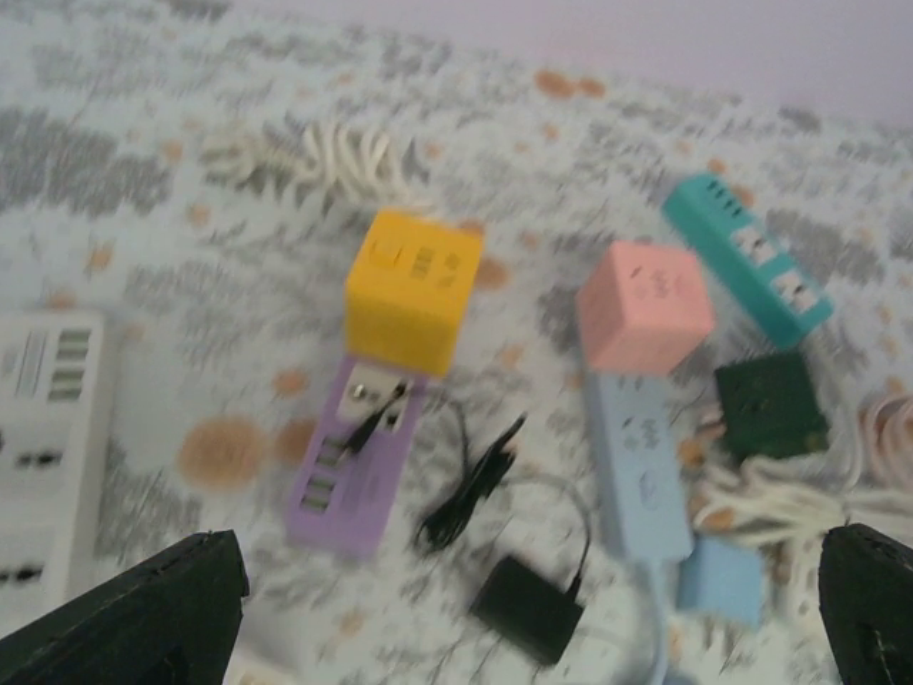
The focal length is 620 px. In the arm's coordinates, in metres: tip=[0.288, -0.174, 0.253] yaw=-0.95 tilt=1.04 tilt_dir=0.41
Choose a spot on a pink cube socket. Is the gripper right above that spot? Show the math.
Pink cube socket: at (645, 317)
Where the gripper would land: (359, 676)
Gap right in the picture ≈ 0.126 m
Gap up in the picture ≈ 0.176 m
Picture right, in the arm's axes = (cos(yaw), sin(yaw)) = (cos(-0.95), sin(-0.95)) = (0.582, -0.813)
Picture up, in the arm's axes = (-sin(yaw), cos(yaw)) = (0.813, 0.582)
Move = gap right * picture right + gap up * picture up = 0.126 * (0.582, -0.813) + 0.176 * (0.813, 0.582) = (0.216, 0.000) m
Goal = tip + move = (0.288, -0.174) + (0.216, 0.000) = (0.504, -0.174) m
Length of the move = sqrt(0.216^2 + 0.000^2) = 0.216 m
Lined up (within 0.02 m)? 0.216 >= 0.02, so no
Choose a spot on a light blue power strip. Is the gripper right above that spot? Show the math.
Light blue power strip: at (776, 291)
Where the gripper would land: (359, 676)
Gap right in the picture ≈ 0.278 m
Gap up in the picture ≈ 0.267 m
Picture right, in the arm's axes = (cos(yaw), sin(yaw)) = (cos(-0.95), sin(-0.95)) = (0.582, -0.813)
Picture up, in the arm's axes = (-sin(yaw), cos(yaw)) = (0.813, 0.582)
Move = gap right * picture right + gap up * picture up = 0.278 * (0.582, -0.813) + 0.267 * (0.813, 0.582) = (0.379, -0.071) m
Goal = tip + move = (0.288, -0.174) + (0.379, -0.071) = (0.667, -0.245) m
Length of the move = sqrt(0.379^2 + (-0.071)^2) = 0.386 m
Lined up (within 0.02 m)? 0.386 >= 0.02, so no
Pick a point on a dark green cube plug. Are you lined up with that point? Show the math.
Dark green cube plug: at (776, 421)
Where the gripper would land: (359, 676)
Gap right in the picture ≈ 0.222 m
Gap up in the picture ≈ 0.136 m
Picture right, in the arm's axes = (cos(yaw), sin(yaw)) = (cos(-0.95), sin(-0.95)) = (0.582, -0.813)
Picture up, in the arm's axes = (-sin(yaw), cos(yaw)) = (0.813, 0.582)
Move = gap right * picture right + gap up * picture up = 0.222 * (0.582, -0.813) + 0.136 * (0.813, 0.582) = (0.240, -0.101) m
Goal = tip + move = (0.288, -0.174) + (0.240, -0.101) = (0.528, -0.275) m
Length of the move = sqrt(0.240^2 + (-0.101)^2) = 0.260 m
Lined up (within 0.02 m)? 0.260 >= 0.02, so no
